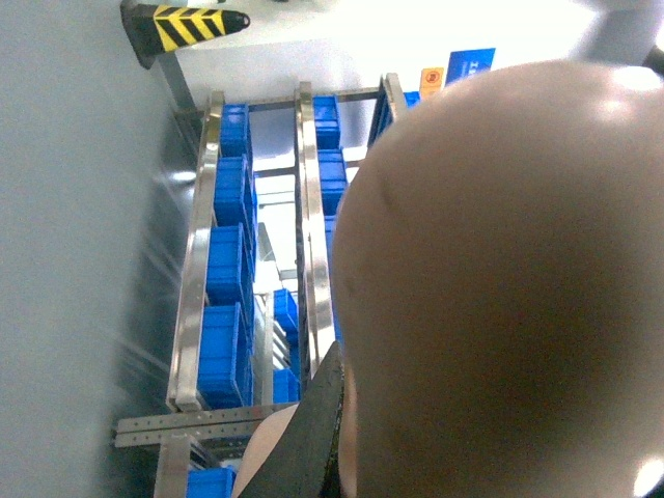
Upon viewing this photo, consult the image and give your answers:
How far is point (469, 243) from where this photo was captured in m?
0.049

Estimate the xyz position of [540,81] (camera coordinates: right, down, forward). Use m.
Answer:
(0.025, -0.023, 0.053)

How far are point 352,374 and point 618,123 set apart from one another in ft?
0.166

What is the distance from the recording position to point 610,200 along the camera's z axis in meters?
0.047

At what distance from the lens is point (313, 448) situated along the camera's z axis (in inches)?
2.73

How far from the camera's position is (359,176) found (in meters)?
0.065

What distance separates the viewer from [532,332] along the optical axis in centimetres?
4.8

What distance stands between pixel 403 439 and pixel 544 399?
1.9cm

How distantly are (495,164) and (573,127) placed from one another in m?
0.010

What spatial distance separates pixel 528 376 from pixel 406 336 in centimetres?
1.5

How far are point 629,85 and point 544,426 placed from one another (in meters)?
0.044

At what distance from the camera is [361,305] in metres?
0.060

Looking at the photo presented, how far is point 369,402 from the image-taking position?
0.200 ft

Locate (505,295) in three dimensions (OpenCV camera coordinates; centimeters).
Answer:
(1.9, 0.4, 4.8)

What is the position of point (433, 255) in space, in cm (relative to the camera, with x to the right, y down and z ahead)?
(1.1, 0.0, 5.2)

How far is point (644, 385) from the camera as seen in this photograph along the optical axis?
0.161 feet

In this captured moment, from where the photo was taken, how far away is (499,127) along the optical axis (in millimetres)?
51

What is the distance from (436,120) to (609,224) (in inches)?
0.97
